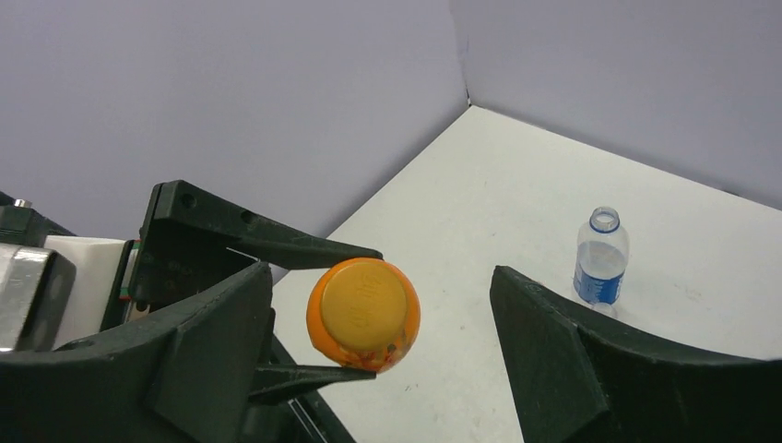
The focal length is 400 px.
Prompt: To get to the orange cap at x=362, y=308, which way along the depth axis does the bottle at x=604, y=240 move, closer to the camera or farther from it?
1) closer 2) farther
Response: 1

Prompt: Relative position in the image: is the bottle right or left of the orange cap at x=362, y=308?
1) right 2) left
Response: 1

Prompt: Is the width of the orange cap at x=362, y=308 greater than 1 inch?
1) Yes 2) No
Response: 1

